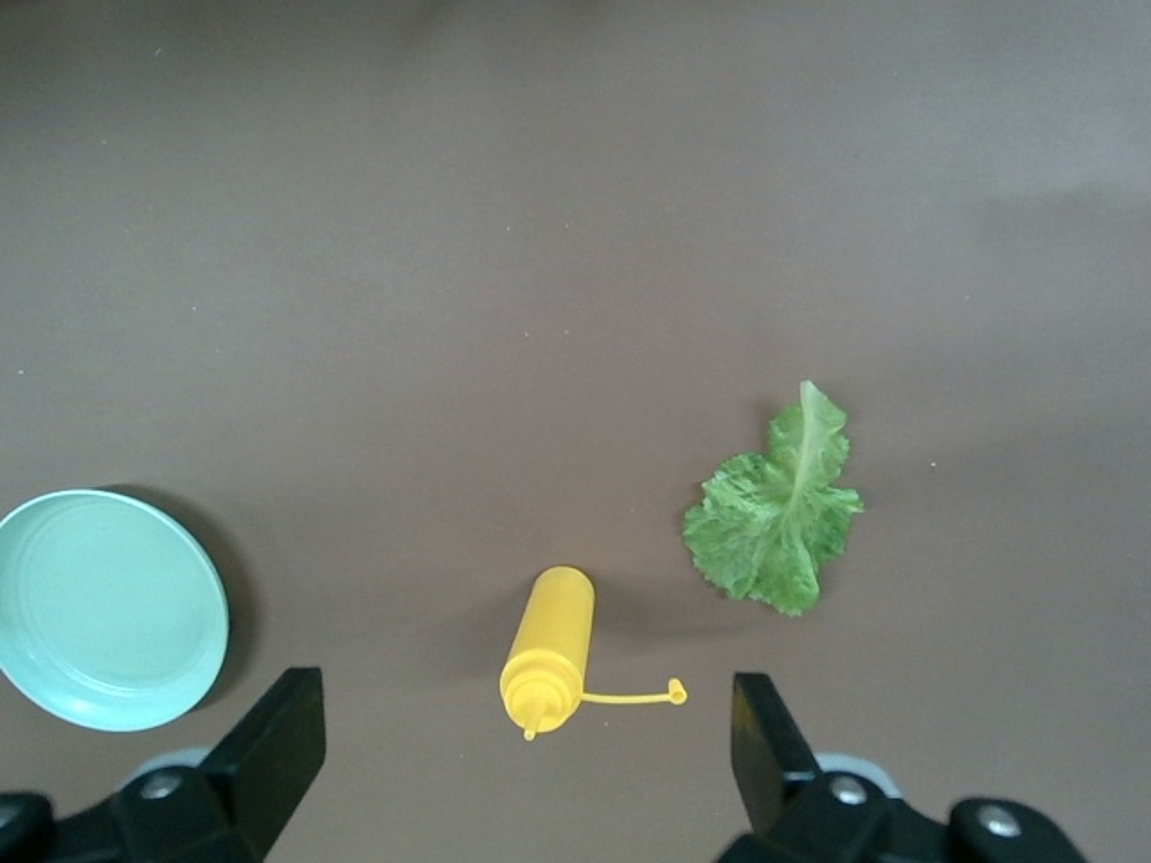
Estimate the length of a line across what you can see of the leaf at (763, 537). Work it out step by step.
Physical span ≈ 13.3 cm
Opposite edges: (717, 584), (848, 453)
Span in pixels = sqrt((848 - 717)^2 + (584 - 453)^2) = 185 px
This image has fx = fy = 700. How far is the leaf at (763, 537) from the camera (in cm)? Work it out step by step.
Depth = focal length * physical span / span in pixels = 700 * 13.3 / 185 = 50.3 cm
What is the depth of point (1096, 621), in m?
0.511
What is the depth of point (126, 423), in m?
0.524
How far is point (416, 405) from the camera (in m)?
0.509
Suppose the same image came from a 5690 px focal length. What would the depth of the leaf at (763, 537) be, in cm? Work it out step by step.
Depth = focal length * physical span / span in pixels = 5690 * 13.3 / 185 = 409.1 cm
